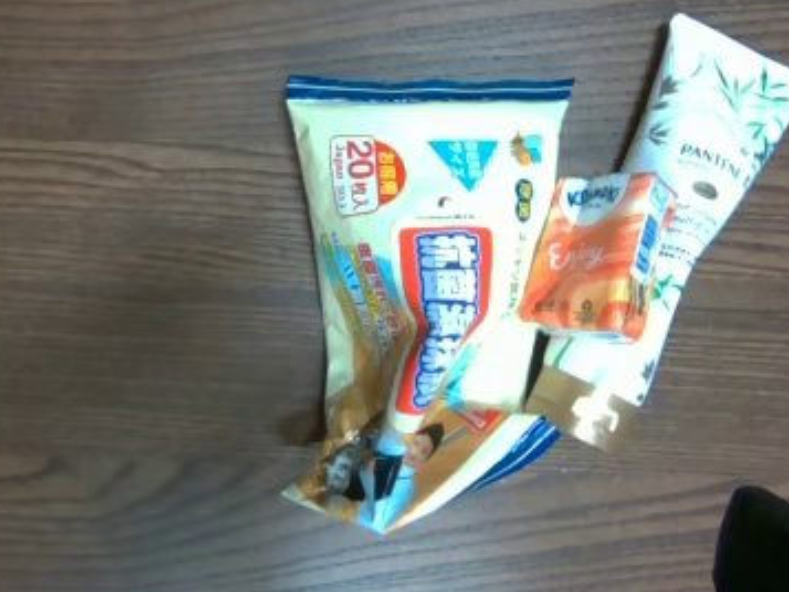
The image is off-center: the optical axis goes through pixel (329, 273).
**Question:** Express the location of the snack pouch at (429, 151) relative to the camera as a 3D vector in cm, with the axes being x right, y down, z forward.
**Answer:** (4.7, -5.6, 32.8)

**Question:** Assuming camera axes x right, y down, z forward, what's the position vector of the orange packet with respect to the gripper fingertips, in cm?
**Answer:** (12.0, -2.4, 23.4)

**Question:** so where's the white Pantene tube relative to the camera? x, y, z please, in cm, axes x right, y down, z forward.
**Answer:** (19.1, -8.4, 34.1)

